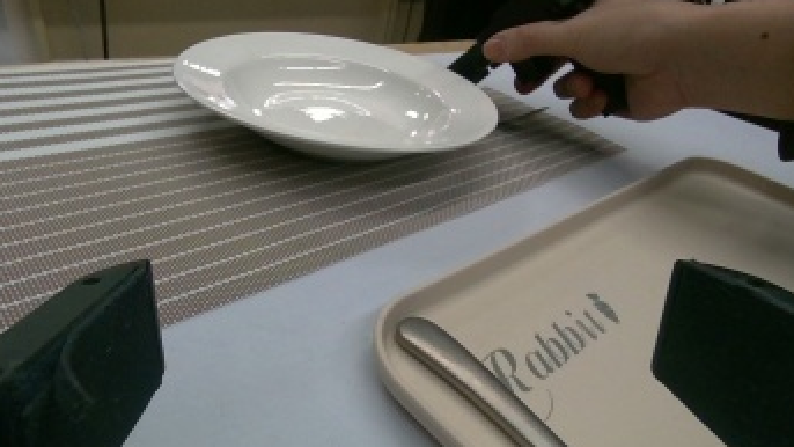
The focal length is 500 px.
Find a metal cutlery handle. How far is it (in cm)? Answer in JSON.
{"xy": [424, 339], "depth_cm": 19.3}
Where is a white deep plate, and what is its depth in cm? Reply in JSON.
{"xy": [346, 100], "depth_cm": 38.6}
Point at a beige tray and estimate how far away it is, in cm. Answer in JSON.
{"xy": [707, 214], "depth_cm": 33.8}
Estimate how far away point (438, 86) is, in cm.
37.8
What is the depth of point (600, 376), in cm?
20.0
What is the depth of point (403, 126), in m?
0.36
